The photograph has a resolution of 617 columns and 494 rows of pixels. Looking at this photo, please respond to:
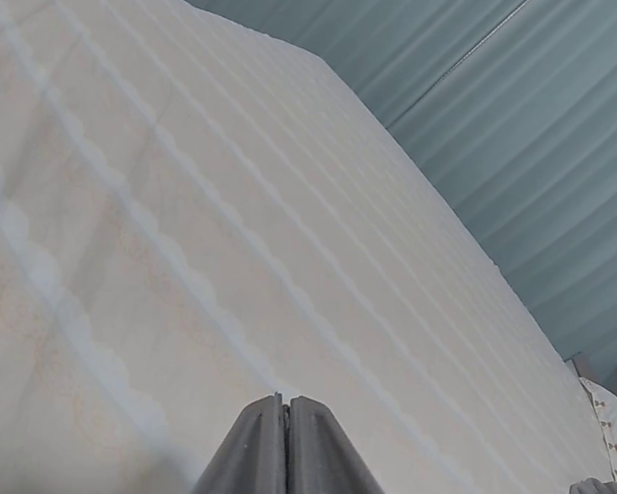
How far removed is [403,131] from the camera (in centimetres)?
140.4

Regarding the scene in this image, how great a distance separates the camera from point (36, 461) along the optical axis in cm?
10.8

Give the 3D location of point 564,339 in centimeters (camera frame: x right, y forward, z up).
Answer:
(113.7, 146.1, -42.5)

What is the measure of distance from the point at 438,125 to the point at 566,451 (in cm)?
115.1

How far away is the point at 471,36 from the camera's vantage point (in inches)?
47.26

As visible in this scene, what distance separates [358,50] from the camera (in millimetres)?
1360

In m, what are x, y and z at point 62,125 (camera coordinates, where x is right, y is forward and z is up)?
(-0.161, 0.205, 0.078)

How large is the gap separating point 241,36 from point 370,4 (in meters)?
0.921

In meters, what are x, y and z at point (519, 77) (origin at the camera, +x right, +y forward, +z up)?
(0.793, 1.191, 0.614)

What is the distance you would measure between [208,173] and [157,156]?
0.048 m

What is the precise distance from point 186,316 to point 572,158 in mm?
1523

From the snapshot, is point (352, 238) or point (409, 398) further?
point (352, 238)

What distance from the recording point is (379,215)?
21.85 inches

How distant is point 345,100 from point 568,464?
3.165ft

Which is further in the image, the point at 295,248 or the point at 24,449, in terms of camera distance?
the point at 295,248

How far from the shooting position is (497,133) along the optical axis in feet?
4.233

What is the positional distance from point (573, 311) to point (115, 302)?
1.762 meters

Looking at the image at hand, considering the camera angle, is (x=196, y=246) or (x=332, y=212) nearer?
(x=196, y=246)

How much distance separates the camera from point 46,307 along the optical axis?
0.144 metres

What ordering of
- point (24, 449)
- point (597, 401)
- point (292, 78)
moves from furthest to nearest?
point (597, 401) → point (292, 78) → point (24, 449)

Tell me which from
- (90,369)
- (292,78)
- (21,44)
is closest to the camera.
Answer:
(90,369)

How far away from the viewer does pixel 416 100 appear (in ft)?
4.430

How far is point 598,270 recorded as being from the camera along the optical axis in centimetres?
131.2
